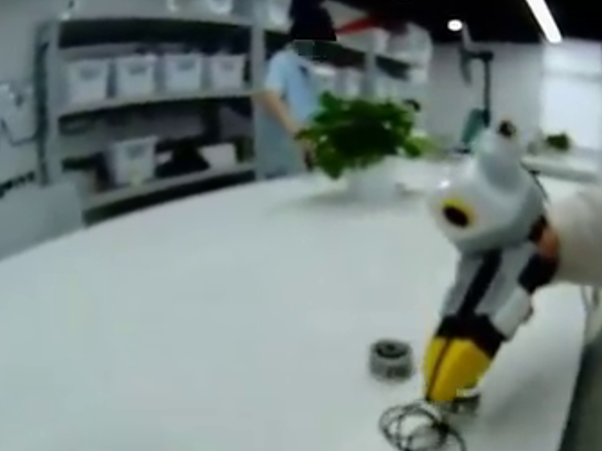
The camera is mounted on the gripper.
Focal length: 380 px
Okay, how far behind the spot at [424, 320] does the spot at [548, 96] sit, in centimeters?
384.3 centimeters.
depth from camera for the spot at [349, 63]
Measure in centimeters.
382.9 centimeters.
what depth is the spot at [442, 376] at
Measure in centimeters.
22.5 centimeters.
